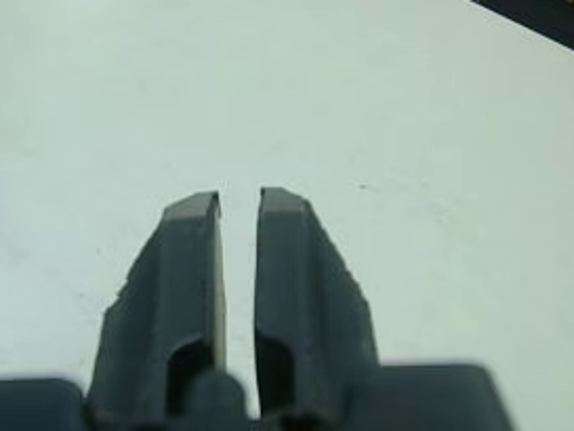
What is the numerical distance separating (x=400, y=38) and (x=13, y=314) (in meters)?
0.382

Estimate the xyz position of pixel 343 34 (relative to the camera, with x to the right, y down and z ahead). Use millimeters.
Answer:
(39, -125, 439)

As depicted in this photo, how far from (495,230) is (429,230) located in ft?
0.139

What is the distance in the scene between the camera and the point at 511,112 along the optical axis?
442 mm

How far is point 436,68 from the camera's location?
45.6 cm

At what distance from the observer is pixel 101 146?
242 mm

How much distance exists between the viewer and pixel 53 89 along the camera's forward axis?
25.9 centimetres

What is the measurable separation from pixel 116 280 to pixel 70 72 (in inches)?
4.93

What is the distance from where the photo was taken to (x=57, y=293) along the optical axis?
0.589 ft

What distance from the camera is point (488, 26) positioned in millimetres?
594

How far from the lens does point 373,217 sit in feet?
0.914

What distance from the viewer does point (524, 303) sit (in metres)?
0.272

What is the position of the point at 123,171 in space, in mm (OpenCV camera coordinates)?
(-63, -17, 236)

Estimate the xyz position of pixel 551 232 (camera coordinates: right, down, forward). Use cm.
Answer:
(13.5, 0.9, 33.1)

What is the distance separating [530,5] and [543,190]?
2822 mm

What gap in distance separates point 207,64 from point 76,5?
7.6cm

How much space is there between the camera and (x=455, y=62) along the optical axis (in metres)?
0.482

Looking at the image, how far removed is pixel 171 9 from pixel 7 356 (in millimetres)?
260
